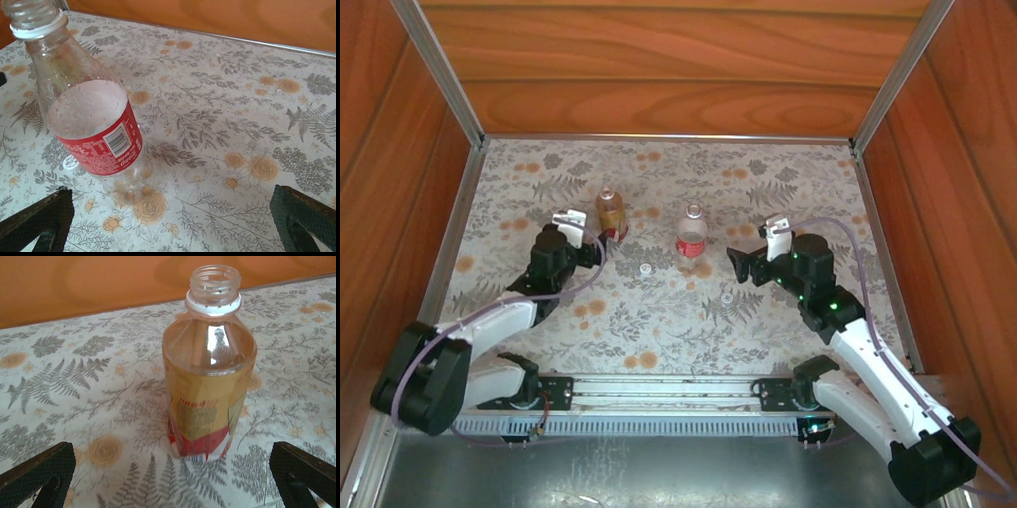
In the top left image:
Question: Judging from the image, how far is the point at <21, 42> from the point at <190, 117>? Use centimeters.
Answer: 59.0 cm

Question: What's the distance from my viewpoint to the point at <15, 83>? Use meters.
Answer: 0.501 m

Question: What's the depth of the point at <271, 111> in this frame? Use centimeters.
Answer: 37.1 cm

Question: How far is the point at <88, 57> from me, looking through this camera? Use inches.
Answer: 6.0 in

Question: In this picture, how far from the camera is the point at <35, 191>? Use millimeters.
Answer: 321 mm

